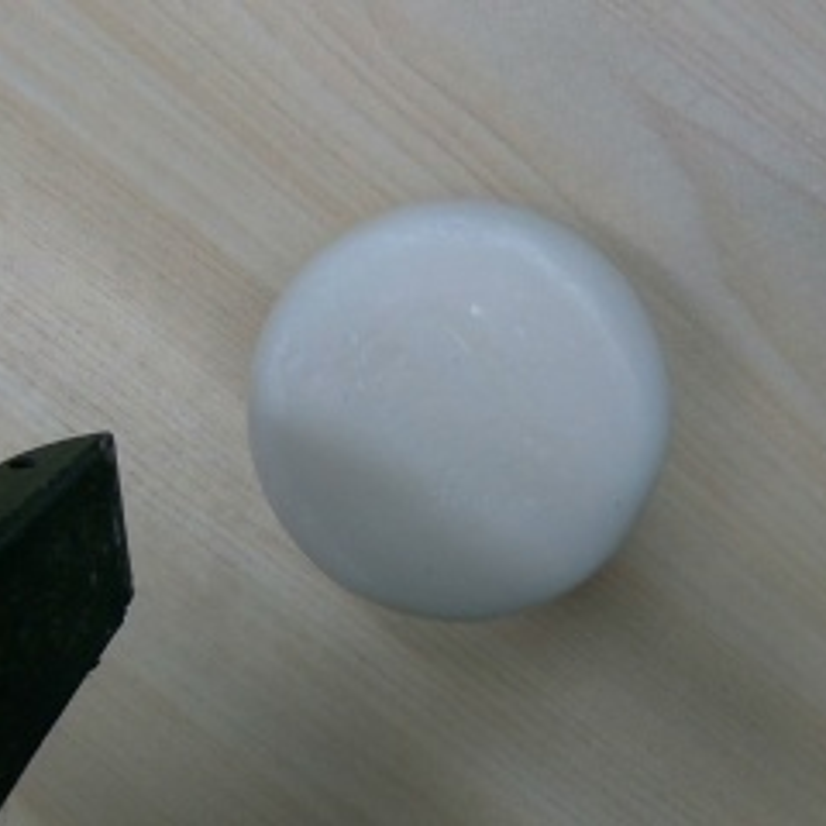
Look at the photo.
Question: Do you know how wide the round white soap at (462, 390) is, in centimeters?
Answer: 6.2cm.

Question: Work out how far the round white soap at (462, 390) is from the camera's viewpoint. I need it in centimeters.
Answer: 10.9cm.

